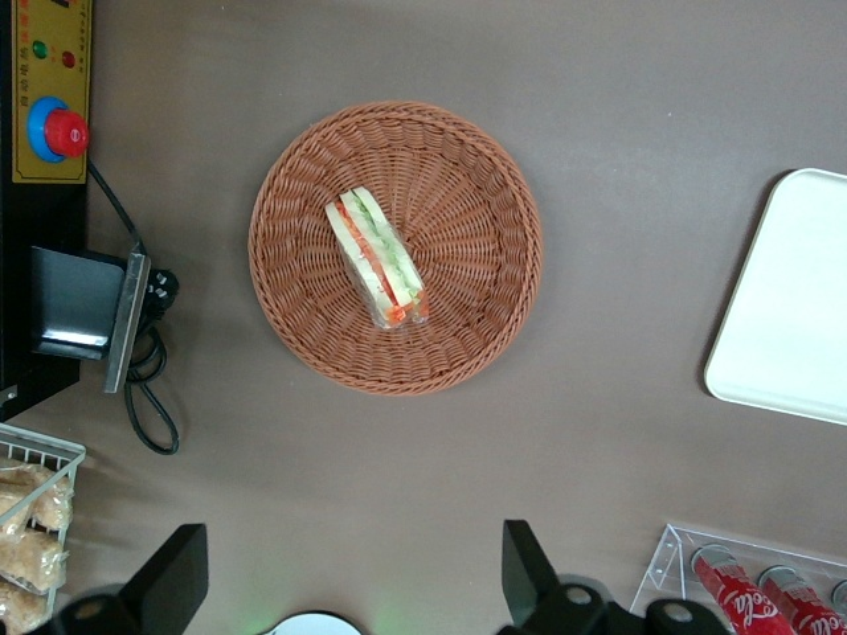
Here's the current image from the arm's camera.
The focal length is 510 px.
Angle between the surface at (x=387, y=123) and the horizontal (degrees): 54°
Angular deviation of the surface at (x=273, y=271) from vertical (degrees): 34°
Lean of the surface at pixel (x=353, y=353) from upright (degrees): 53°
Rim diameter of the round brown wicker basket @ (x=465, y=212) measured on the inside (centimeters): 27.6 cm
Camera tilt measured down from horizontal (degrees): 76°
